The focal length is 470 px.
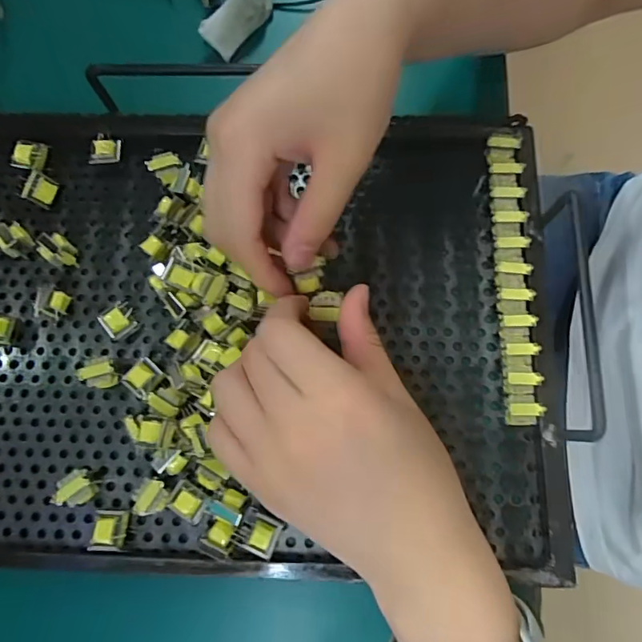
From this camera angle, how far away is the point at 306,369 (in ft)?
0.622

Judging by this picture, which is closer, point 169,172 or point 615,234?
point 169,172

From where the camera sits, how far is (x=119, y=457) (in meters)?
0.276

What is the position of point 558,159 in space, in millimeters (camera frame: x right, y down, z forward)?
(458, -311, 910)

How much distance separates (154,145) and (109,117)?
33mm

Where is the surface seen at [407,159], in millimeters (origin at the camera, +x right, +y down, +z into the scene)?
(57, -106, 309)

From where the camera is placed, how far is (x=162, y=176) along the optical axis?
30.7cm

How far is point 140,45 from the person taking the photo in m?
0.367

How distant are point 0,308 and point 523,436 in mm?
330

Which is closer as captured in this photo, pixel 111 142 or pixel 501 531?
pixel 501 531

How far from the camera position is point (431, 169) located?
1.020 ft

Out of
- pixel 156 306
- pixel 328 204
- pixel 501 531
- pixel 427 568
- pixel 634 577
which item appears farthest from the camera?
pixel 634 577

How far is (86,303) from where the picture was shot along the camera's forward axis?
0.299 meters

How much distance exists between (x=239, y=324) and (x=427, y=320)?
0.377 feet

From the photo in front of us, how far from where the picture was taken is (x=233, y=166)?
0.663 feet

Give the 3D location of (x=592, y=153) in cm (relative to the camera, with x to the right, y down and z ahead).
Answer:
(51.5, -31.8, 89.4)

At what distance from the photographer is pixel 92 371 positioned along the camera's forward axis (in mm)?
272

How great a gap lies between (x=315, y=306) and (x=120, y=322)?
12.5 centimetres

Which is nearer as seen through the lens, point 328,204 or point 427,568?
point 427,568

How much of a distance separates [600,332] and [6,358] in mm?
447

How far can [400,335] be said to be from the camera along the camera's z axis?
0.290 metres

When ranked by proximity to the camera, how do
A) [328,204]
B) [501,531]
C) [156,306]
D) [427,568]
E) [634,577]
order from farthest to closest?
[634,577] > [156,306] > [501,531] > [328,204] > [427,568]

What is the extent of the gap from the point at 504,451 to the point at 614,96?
810mm
